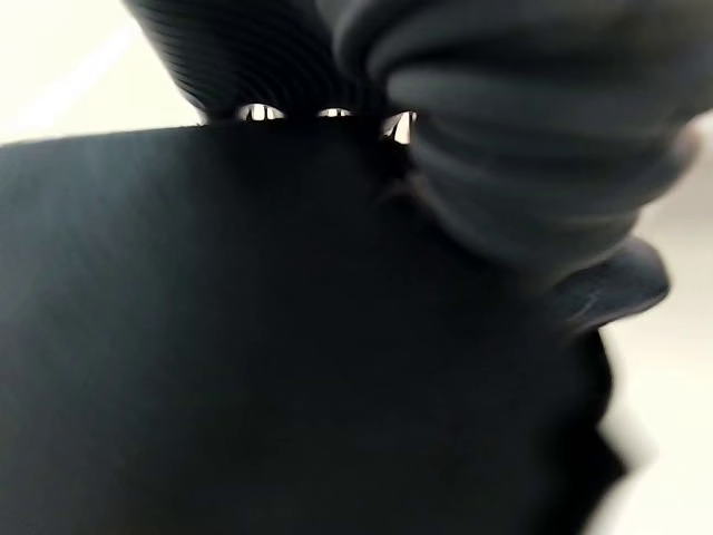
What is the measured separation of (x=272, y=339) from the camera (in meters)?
0.071

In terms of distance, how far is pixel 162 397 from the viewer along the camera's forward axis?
65 mm

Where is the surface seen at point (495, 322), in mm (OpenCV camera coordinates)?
(30, 8, 80)

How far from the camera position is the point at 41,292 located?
6.8 centimetres

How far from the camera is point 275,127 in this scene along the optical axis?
3.08 inches

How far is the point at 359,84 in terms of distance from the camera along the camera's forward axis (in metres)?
0.067

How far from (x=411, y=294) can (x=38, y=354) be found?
0.073 m

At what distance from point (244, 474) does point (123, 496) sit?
21 mm

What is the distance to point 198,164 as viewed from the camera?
2.98 inches

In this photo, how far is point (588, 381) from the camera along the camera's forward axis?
0.098m

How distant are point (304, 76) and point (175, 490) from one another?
0.256 ft

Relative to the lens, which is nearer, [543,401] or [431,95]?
[431,95]

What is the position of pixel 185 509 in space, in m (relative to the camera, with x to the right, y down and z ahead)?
(-0.033, 0.041, 0.064)

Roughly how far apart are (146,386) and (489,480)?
7.5 cm

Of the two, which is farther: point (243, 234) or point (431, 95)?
point (243, 234)

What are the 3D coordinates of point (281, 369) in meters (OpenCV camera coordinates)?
(-0.017, 0.017, 0.070)

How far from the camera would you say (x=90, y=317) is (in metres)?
0.068

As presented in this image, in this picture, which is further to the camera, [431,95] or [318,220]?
[318,220]

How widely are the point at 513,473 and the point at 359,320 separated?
52 millimetres

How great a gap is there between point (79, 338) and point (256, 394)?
3.5cm

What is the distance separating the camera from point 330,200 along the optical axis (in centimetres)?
7.7
